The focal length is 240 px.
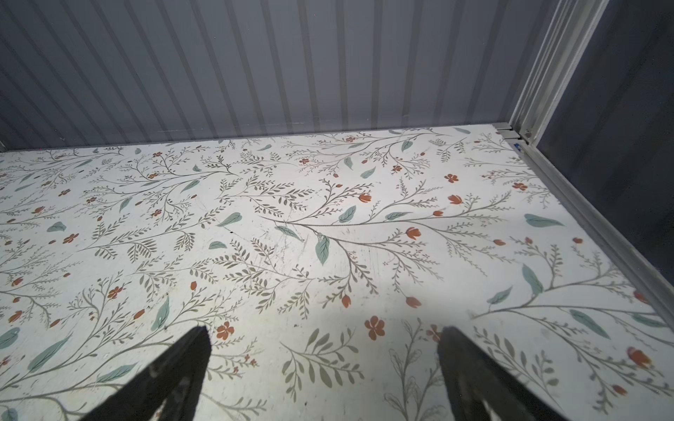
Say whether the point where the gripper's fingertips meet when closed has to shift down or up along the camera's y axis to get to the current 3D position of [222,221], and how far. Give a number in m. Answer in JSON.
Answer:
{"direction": "up", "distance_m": 0.031}

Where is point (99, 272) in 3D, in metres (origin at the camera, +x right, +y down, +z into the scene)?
(-0.254, 0.072, 0.266)

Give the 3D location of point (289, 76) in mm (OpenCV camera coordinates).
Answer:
(-64, -215, 422)

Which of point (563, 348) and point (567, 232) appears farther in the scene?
point (567, 232)

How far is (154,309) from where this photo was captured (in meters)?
0.226

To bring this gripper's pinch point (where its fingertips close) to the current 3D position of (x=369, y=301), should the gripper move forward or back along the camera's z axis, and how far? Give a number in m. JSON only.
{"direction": "forward", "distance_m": 0.115}

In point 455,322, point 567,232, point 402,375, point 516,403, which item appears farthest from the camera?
point 567,232

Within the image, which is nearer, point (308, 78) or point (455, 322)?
point (455, 322)

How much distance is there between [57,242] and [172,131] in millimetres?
292

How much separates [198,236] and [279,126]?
27.8 centimetres

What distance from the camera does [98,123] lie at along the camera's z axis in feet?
1.750

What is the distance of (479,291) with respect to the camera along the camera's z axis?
0.670 ft

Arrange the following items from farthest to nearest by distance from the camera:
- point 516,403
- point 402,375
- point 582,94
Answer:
point 582,94
point 402,375
point 516,403

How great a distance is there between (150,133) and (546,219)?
70.7 centimetres

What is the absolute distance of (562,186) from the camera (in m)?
0.293

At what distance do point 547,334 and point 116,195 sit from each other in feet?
1.778

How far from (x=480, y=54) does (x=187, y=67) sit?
1.631ft

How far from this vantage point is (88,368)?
0.642 feet

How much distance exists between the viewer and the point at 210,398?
172mm

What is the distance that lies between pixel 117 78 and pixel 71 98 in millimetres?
140

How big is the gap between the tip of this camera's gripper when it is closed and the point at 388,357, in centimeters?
11.2

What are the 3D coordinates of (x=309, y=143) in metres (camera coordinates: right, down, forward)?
(-0.027, -0.101, 0.418)

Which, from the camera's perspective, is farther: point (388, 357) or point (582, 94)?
point (582, 94)

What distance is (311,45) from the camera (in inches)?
15.24

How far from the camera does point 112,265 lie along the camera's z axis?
0.893ft

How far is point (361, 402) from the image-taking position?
6.34 inches

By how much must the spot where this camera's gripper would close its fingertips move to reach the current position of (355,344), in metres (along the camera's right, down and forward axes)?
(0.025, 0.053, 0.092)
